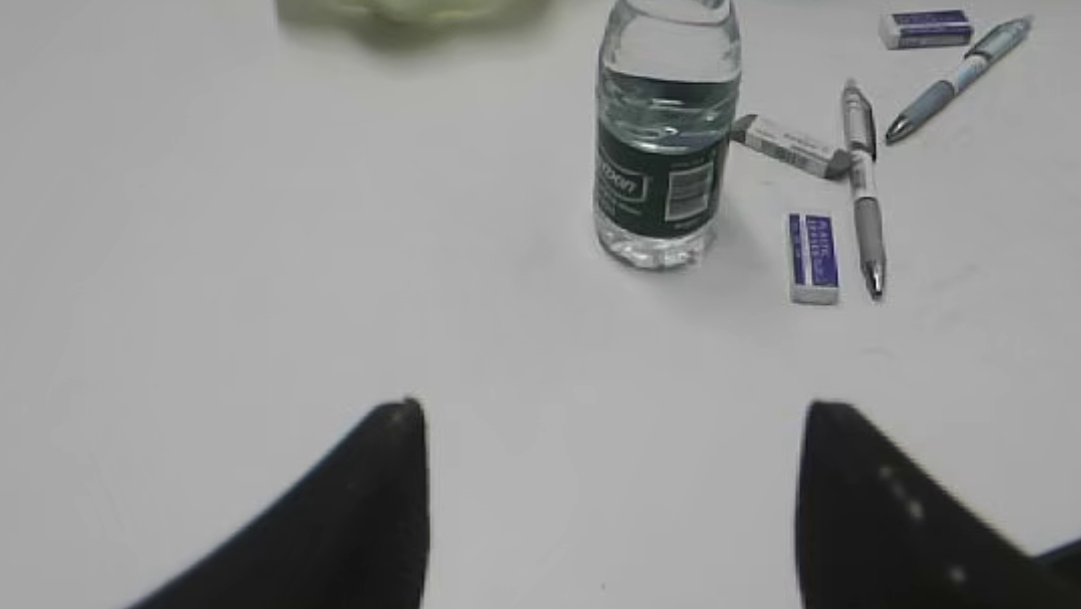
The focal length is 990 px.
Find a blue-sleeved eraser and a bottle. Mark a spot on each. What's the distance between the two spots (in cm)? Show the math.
Blue-sleeved eraser: at (814, 262), depth ≈ 44.6 cm
Bottle: at (672, 43), depth ≈ 36.7 cm
Gap across the image ≈ 11.1 cm
Depth gap = 44.6 − 36.7 = 7.9 cm
Distance = √(gap across the image² + depth gap²) = √(11.1² + 7.9²) = 13.6 cm
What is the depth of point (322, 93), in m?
0.533
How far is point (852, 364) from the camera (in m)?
0.419
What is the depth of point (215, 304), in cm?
43.7
